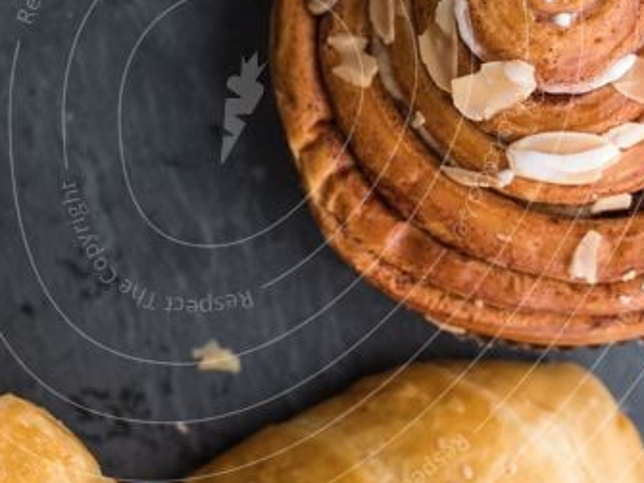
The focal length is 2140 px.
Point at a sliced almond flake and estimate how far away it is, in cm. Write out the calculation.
Location: (562, 156)
Edge pixels: (508, 158), (618, 156)
Apparent span = √((618 − 508)² + (158 − 156)²) = 110 px
Physical span ≈ 2.0 cm
Distance from the camera = focal length × physical span ÷ apparent span = 2140 × 2.0 ÷ 110 = 38.9 cm
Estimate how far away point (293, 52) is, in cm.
40.7
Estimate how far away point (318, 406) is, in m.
0.430
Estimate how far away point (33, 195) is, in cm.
43.0
